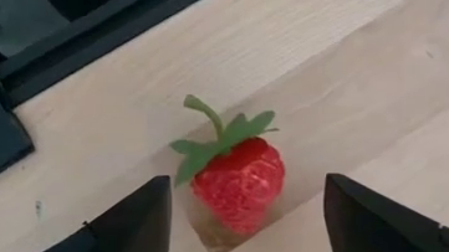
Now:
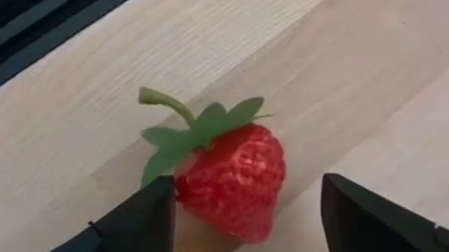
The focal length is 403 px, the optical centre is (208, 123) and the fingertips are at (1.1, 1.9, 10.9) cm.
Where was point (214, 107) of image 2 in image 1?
[240, 117]
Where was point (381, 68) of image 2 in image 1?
[403, 94]
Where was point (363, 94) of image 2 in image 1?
[385, 115]
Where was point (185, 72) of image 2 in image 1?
[236, 77]
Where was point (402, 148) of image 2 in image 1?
[409, 165]
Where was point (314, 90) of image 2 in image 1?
[343, 105]
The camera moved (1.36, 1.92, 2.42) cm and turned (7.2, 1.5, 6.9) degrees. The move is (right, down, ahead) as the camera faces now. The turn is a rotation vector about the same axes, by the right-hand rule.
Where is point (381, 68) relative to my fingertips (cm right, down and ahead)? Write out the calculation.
Match in image 1: (403, 94)
Lens distortion: small
With the camera's turn undone = (403, 94) rotated by (-7.2, -1.5, -6.9) degrees = (388, 122)
Disparity in y = 122 − 68 = 54 px
Pixels from centre = 122 − 123 = -1 px
Depth = (focal length × move down − pixels from centre × move ahead) / disparity = (403 × 1.92 − (-1) × 2.42) / 54 = (773.76 − (-2.42)) / 54 = 776.18 / 54 = 14.4 cm
Right of the camera = (x − centre x) × depth / focal length = (381 − 208) × 14.4 / 403 = 6.2 cm
Down from the camera = (y − centre y) × depth / focal length = (68 − 123) × 14.4 / 403 = -2.0 cm
Offset = (right, down, depth) − fingertips = (6.2, -2.0, 14.4) − (1.1, 1.9, 10.9) = (5.1, -3.9, 3.5) cm
Between the fingers? no
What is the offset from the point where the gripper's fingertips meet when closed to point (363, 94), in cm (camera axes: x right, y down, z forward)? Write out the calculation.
Match in image 1: (385, 115)
Lens distortion: small
With the camera's turn undone = (385, 115) rotated by (-7.2, -1.5, -6.9) degrees = (374, 145)
Disparity in y = 145 − 94 = 51 px
Pixels from centre = 145 − 123 = 22 px
Depth = (focal length × move down − pixels from centre × move ahead) / disparity = (403 × 1.92 − 22 × 2.42) / 51 = (773.76 − 53.24) / 51 = 720.52 / 51 = 14.1 cm
Right of the camera = (x − centre x) × depth / focal length = (363 − 208) × 14.1 / 403 = 5.4 cm
Down from the camera = (y − centre y) × depth / focal length = (94 − 123) × 14.1 / 403 = -1.0 cm
Offset = (right, down, depth) − fingertips = (5.4, -1.0, 14.1) − (1.1, 1.9, 10.9) = (4.3, -2.9, 3.2) cm
Between the fingers? no
